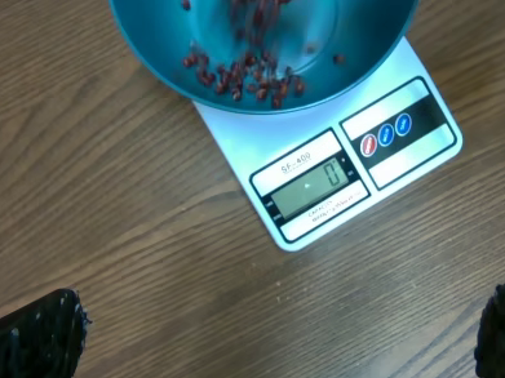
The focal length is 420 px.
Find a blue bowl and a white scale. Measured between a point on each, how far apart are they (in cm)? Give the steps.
Blue bowl: pixel (348, 21), depth ≈ 27.8 cm
White scale: pixel (326, 158), depth ≈ 29.1 cm
Offset in the image plane ≈ 9.1 cm
Depth offset = 29.1 - 27.8 = 1.3 cm
Total distance = sqrt(offset in the image plane^2 + depth offset^2) = sqrt(9.1^2 + 1.3^2) = 9.2 cm
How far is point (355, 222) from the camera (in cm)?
30.7
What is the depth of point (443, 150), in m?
0.296
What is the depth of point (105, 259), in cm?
30.5
